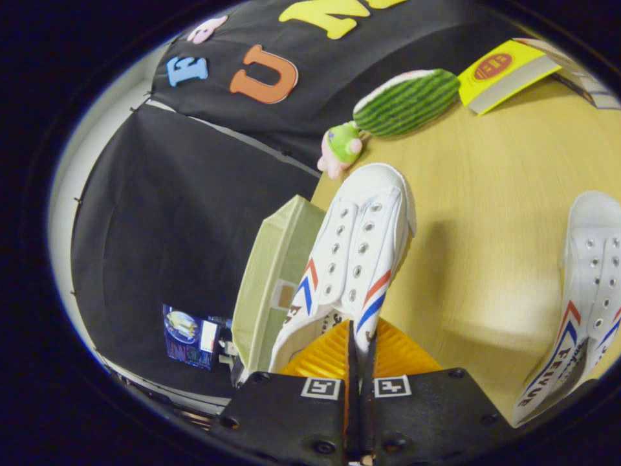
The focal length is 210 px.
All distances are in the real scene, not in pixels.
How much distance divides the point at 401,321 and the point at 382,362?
7.47 inches

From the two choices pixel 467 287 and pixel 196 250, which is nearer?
pixel 467 287

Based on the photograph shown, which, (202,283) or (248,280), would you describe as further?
(202,283)

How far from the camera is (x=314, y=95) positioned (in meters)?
0.63

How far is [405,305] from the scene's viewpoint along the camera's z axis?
9.46 inches

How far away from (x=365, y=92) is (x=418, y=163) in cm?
46.4

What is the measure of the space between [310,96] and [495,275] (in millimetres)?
851

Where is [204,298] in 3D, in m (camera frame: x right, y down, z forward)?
(-0.630, 0.407, 1.019)

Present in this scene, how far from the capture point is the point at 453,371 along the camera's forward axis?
4.9cm

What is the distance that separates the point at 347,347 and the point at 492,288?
0.17m

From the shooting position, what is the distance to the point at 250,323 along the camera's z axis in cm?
37.1

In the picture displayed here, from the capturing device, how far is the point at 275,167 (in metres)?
1.07

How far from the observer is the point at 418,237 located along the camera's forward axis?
27.2 cm

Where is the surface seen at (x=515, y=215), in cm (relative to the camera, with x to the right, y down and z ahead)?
(22.6, -2.4, 14.8)

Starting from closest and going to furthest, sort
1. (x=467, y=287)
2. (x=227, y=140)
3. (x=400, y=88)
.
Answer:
(x=467, y=287) < (x=400, y=88) < (x=227, y=140)

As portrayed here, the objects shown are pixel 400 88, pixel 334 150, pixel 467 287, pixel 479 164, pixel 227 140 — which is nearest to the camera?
pixel 467 287

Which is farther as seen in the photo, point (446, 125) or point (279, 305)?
point (446, 125)

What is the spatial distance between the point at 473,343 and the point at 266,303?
232 mm

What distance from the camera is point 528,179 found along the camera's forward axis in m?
0.14

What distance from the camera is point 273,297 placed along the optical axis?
0.738 feet

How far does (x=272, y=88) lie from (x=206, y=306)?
1.27 meters

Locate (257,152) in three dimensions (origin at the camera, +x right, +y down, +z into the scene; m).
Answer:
(-0.309, -0.489, 1.023)

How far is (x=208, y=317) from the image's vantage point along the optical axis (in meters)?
1.04
